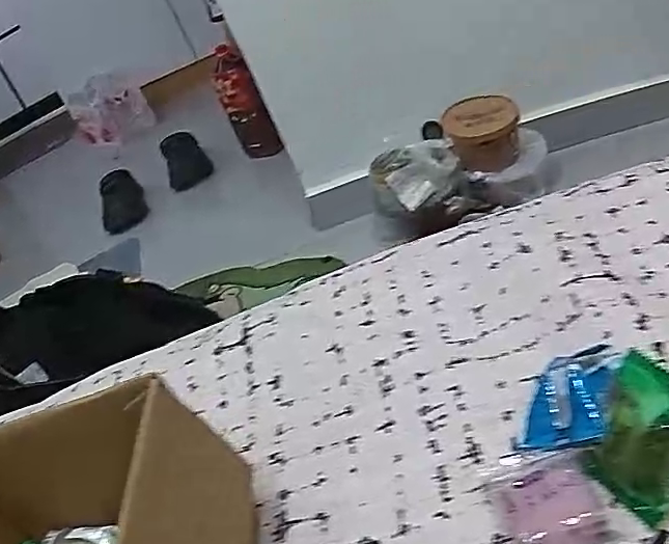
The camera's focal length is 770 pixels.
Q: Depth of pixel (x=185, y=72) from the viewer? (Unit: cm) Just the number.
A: 253.2
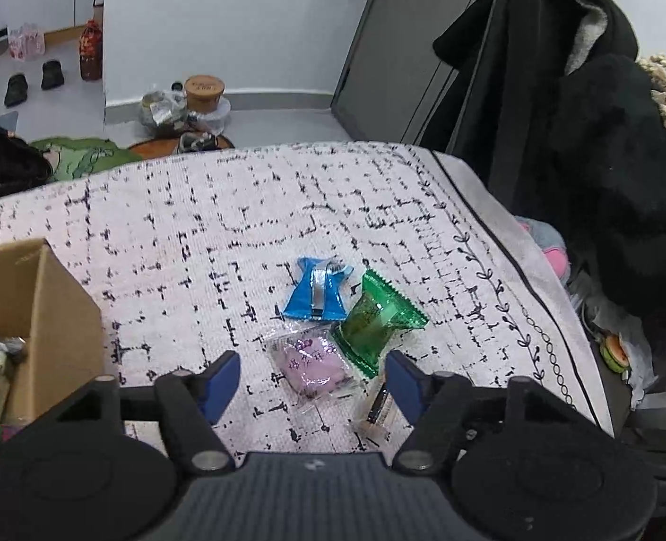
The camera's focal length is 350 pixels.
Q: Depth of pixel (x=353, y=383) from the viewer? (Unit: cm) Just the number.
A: 23.9
